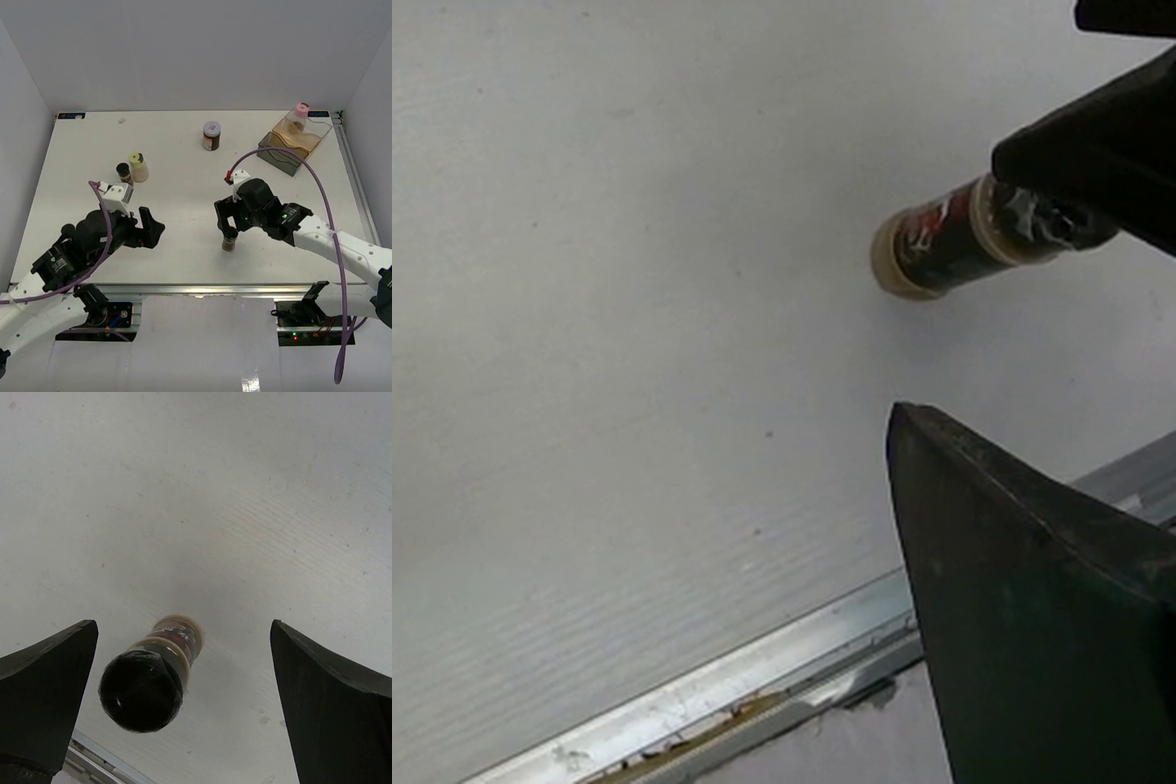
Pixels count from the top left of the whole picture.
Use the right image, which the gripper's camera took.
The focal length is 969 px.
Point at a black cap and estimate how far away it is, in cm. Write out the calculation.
Position in the image: (1054, 219)
Endpoints: (1000, 209), (1110, 238)
Size in the image = sqrt((1110 - 1000)^2 + (238 - 209)^2) = 114 px
Real size ≈ 3.6 cm
Depth = focal length * real size / size in the image = 969 * 3.6 / 114 = 30.6 cm
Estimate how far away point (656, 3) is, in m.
0.40
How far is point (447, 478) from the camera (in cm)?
33.5
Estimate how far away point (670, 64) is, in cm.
39.7
